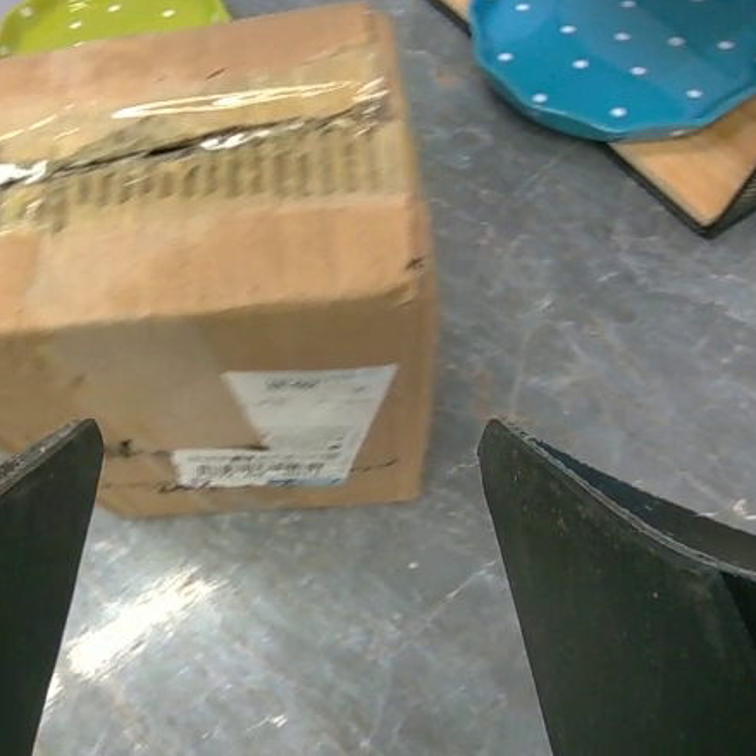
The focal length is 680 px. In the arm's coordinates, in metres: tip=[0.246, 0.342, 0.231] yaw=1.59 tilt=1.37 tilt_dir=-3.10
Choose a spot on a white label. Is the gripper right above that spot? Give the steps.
White label: pixel (310, 419)
Spot straight below the gripper: (342, 593)
Gap right in the image ≈ -0.002 m
Gap up in the image ≈ 0.039 m
Image right, in the arm's axes = (cos(yaw), sin(yaw)) = (cos(1.59), sin(1.59)) = (-0.019, 1.000)
Image up, in the arm's axes = (-sin(yaw), cos(yaw)) = (-1.000, -0.019)
Move = gap right * image right + gap up * image up = -0.002 * (-0.019, 1.000) + 0.039 * (-1.000, -0.019) = (-0.039, -0.003) m
Goal = tip + move = (0.246, 0.342) + (-0.039, -0.003) = (0.207, 0.339) m
Length of the move = sqrt((-0.039)^2 + (-0.003)^2) = 0.039 m
Lined up (within 0.02 m)? 0.039 >= 0.02, so no
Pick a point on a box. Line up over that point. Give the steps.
Box: pixel (161, 238)
Spot straight below the gripper: (342, 593)
Gap right in the image ≈ -0.034 m
Gap up in the image ≈ 0.056 m
Image right, in the arm's axes = (cos(yaw), sin(yaw)) = (cos(1.59), sin(1.59)) = (-0.019, 1.000)
Image up, in the arm's axes = (-sin(yaw), cos(yaw)) = (-1.000, -0.019)
Move = gap right * image right + gap up * image up = -0.034 * (-0.019, 1.000) + 0.056 * (-1.000, -0.019) = (-0.055, -0.035) m
Goal = tip + move = (0.246, 0.342) + (-0.055, -0.035) = (0.191, 0.307) m
Length of the move = sqrt((-0.055)^2 + (-0.035)^2) = 0.065 m
Lined up already (within 0.02 m)? 0.065 >= 0.02, so no
